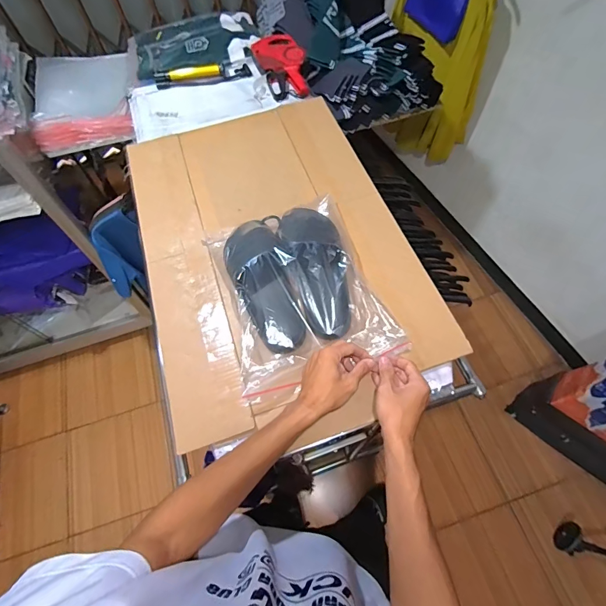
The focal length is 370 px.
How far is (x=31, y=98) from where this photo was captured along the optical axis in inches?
40.21

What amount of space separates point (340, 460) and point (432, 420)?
0.399m

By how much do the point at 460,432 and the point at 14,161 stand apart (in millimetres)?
1699

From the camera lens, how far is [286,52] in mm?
974

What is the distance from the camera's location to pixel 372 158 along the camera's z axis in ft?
4.137

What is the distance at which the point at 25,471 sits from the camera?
1463mm

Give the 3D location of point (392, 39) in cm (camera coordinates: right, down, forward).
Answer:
(26.4, -77.5, 108.5)

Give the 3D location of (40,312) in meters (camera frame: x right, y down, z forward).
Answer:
(-1.119, 0.041, 1.569)

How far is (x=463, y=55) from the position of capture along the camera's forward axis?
1.331 meters

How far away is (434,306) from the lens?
657 mm

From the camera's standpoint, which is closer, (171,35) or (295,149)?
(295,149)

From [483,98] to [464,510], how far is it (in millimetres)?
1655

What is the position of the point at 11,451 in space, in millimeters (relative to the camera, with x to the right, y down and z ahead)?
(-1178, 600, 1489)

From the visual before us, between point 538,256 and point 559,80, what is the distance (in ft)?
2.149

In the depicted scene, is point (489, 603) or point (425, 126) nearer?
point (489, 603)

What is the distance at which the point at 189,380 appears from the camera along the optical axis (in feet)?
2.065

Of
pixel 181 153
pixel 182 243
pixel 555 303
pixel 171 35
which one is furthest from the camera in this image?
pixel 555 303

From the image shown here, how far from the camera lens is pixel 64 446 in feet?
4.993

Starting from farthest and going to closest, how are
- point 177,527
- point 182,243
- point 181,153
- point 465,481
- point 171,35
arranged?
1. point 465,481
2. point 171,35
3. point 181,153
4. point 182,243
5. point 177,527

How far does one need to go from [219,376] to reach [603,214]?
4.940 ft

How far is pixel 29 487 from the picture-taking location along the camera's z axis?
144.7 cm

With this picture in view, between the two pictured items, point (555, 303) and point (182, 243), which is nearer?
point (182, 243)

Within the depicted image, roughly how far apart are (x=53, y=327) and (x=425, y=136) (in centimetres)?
185.2
